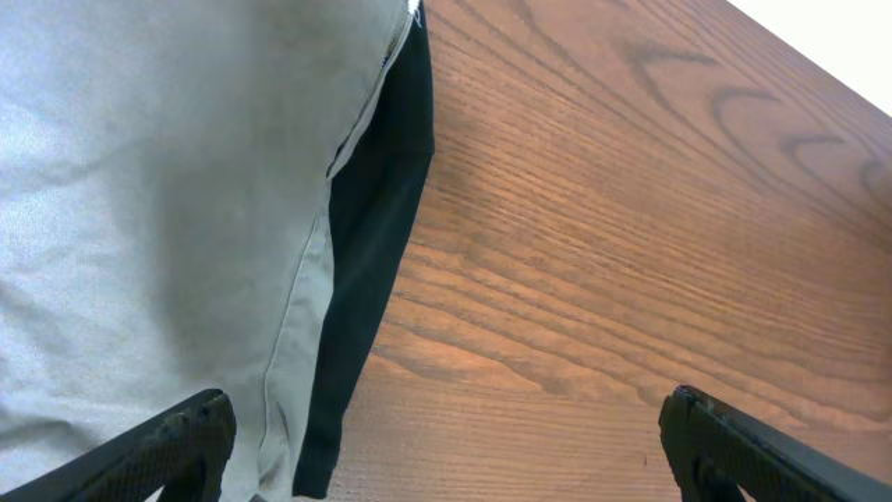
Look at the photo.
Tell me how the hand must move, in its own frame, to be at the grey fabric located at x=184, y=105. I need it in inches.
left 4.2 inches, up 1.8 inches, forward 4.7 inches
